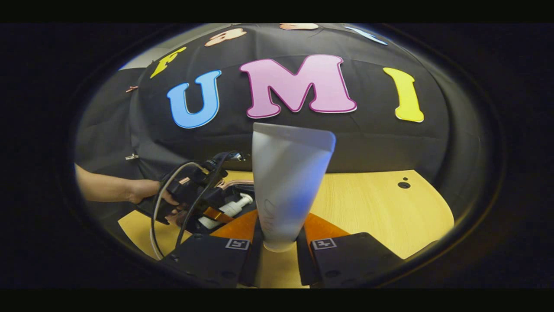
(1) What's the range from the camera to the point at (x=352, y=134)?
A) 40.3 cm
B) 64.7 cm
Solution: A) 40.3 cm
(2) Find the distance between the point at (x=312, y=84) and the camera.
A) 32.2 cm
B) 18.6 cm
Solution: A) 32.2 cm
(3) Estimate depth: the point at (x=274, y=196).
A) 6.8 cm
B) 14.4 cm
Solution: A) 6.8 cm
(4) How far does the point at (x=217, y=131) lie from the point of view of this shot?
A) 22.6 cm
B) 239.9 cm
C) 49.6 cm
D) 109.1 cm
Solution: C) 49.6 cm
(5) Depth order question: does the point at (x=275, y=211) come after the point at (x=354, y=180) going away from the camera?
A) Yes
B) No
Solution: B) No
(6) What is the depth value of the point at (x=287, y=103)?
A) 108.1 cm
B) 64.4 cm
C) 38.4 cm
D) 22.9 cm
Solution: C) 38.4 cm
